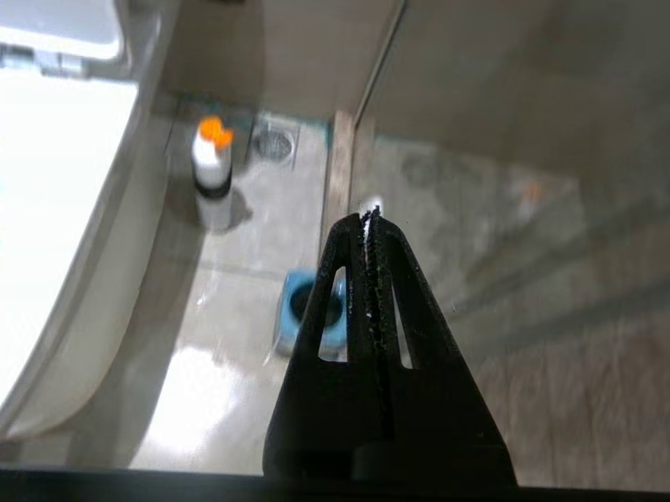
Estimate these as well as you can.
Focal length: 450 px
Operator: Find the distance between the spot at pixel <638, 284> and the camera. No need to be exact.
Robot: Roughly 96 cm
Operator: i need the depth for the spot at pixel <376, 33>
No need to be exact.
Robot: Roughly 77 cm
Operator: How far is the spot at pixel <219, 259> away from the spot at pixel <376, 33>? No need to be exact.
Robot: Roughly 48 cm
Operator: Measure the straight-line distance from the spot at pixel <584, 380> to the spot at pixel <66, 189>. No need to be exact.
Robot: Roughly 91 cm
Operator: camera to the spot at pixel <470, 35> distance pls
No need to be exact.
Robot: Roughly 74 cm
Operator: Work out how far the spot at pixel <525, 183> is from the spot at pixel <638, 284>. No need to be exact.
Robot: Roughly 31 cm
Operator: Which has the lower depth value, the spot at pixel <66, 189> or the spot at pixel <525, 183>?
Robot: The spot at pixel <66, 189>
